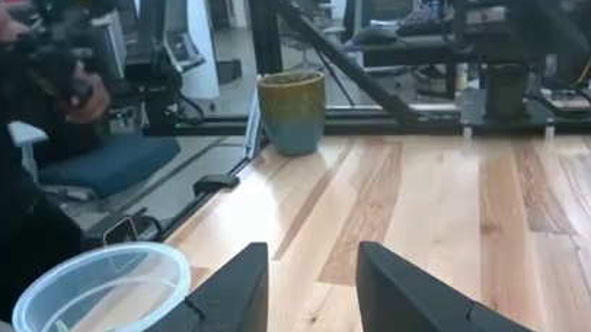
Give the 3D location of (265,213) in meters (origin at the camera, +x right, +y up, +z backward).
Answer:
(-0.036, -0.055, -0.552)

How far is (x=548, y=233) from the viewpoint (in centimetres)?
45.2

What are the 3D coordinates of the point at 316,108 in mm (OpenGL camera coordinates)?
(30, 84, -698)

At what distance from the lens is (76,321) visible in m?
0.311

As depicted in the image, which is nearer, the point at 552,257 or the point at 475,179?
the point at 552,257

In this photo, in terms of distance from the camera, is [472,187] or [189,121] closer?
[472,187]

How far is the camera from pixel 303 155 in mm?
721

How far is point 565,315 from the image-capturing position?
34.8 centimetres

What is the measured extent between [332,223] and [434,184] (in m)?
0.149

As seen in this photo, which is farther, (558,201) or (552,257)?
(558,201)

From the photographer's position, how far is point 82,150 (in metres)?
1.828

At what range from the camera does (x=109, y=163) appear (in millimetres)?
1727

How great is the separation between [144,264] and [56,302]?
0.061 metres

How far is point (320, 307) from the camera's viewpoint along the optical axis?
38.2 centimetres

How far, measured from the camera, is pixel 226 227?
1.726ft

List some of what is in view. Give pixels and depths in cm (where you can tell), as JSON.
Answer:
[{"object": "clear cup", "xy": [104, 296]}, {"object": "brown cup", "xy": [296, 111], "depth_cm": 68.3}]

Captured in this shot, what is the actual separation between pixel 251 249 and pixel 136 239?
0.396 m

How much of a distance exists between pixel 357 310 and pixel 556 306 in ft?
0.481
